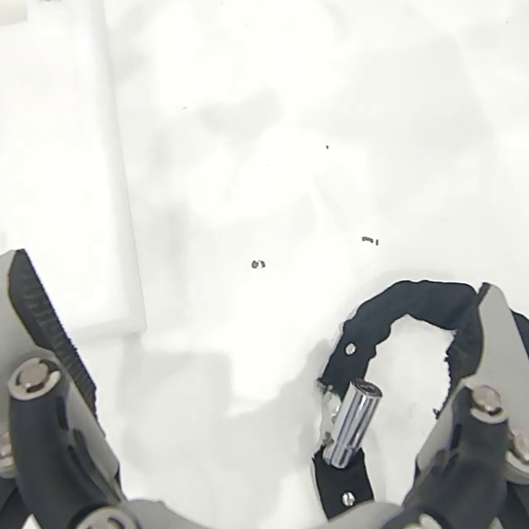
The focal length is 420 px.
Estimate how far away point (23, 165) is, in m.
0.260
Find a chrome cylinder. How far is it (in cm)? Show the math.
Pixel: (362, 396)
Edges: (332, 465), (369, 382)
Size in pixels = √((369 − 332)² + (465 − 382)²) = 91 px
Physical size ≈ 5.1 cm
Distance = focal length × physical size ÷ size in pixels = 420 × 5.1 ÷ 91 = 23.5 cm
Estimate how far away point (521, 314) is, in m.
0.276
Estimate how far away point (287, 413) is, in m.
0.260
